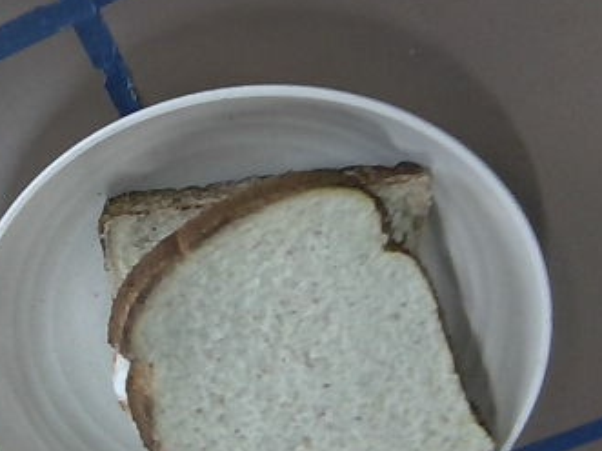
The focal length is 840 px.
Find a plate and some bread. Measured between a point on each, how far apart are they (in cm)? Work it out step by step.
Plate: at (37, 355), depth ≈ 30.8 cm
Bread: at (299, 406), depth ≈ 27.2 cm
Difference across the image ≈ 9.2 cm
Depth difference = 30.8 − 27.2 = 3.6 cm
Straight-line distance = √(difference across the image² + depth difference²) = √(9.2² + 3.6²) = 9.9 cm
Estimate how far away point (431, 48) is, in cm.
27.1
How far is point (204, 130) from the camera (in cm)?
26.8
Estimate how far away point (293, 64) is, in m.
0.27
